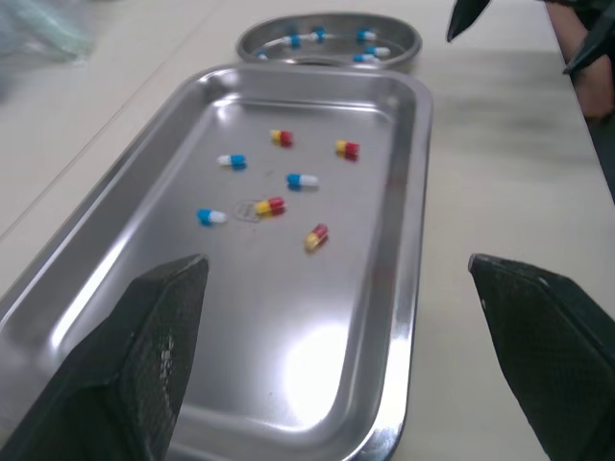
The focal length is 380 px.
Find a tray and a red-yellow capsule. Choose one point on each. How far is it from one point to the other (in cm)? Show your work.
Tray: pixel (302, 365), depth ≈ 18.8 cm
Red-yellow capsule: pixel (319, 234), depth ≈ 23.2 cm
Difference in the image plane ≈ 6.5 cm
Depth difference = 23.2 - 18.8 = 4.4 cm
Total distance = sqrt(difference in the image plane^2 + depth difference^2) = sqrt(6.5^2 + 4.4^2) = 7.8 cm
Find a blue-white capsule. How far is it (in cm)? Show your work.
Position in the image: (295, 180)
Edges: (287, 181), (317, 181)
Apparent size = 317 - 287 = 30 px
Real size ≈ 2.1 cm
Depth = focal length * real size / apparent size = 380 * 2.1 / 30 = 26.6 cm
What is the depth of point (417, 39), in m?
0.343
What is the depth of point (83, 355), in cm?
5.8
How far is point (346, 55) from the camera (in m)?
0.380
